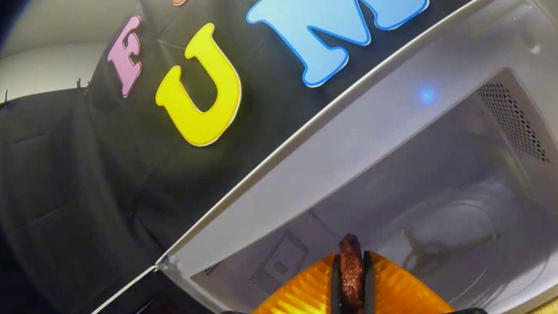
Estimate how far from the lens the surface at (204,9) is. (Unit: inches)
24in
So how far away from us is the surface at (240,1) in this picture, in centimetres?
55cm
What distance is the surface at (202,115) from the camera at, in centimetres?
64cm
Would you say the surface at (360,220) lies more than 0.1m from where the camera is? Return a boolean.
true
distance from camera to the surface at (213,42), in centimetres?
60cm
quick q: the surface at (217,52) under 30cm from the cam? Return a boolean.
false
